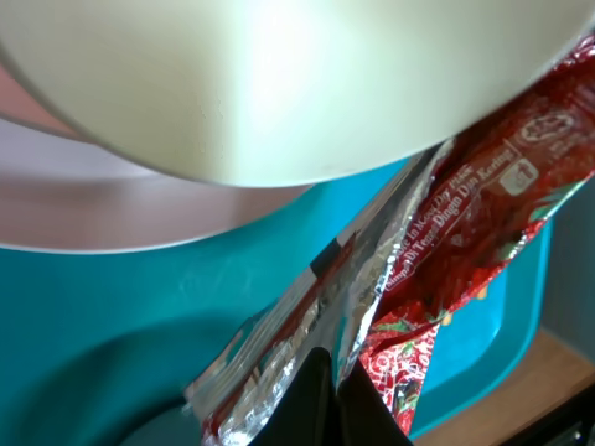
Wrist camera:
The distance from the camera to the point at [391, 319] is 9.8 centimeters.
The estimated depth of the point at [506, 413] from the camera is 32.4 centimeters.
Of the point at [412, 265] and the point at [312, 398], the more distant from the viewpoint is the point at [412, 265].
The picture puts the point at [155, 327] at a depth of 16.2 centimeters.
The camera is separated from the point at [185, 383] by 17.9 centimeters.
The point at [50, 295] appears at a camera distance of 14.2 centimeters.
